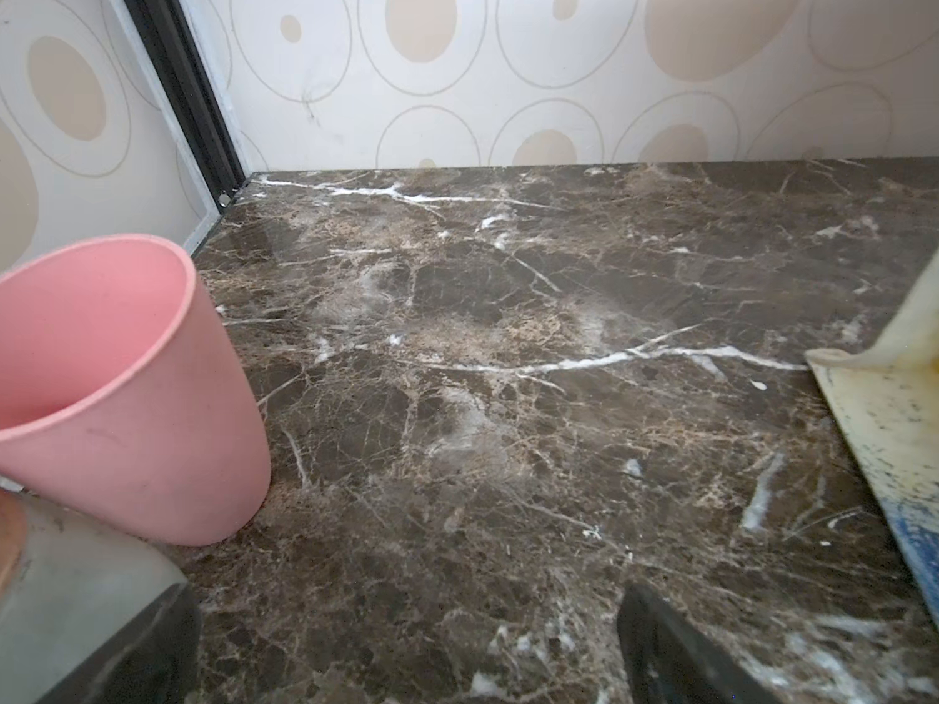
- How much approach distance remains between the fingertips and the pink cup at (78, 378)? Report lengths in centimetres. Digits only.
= 7.6
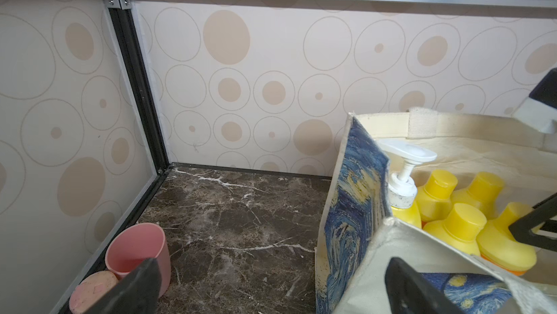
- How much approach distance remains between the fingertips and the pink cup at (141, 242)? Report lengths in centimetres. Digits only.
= 19.5
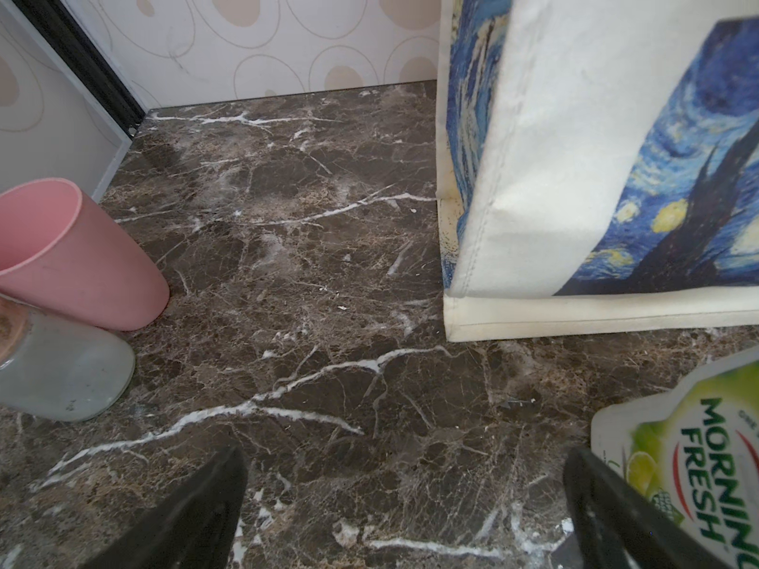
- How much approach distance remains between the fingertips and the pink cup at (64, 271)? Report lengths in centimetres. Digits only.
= 12.4
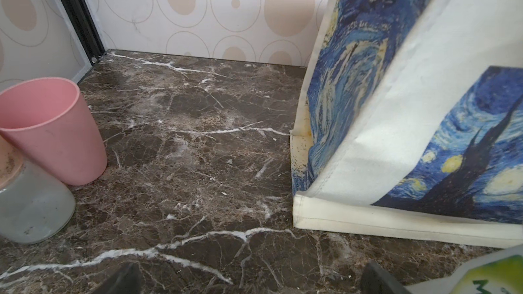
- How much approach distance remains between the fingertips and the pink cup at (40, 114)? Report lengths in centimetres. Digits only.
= 17.6
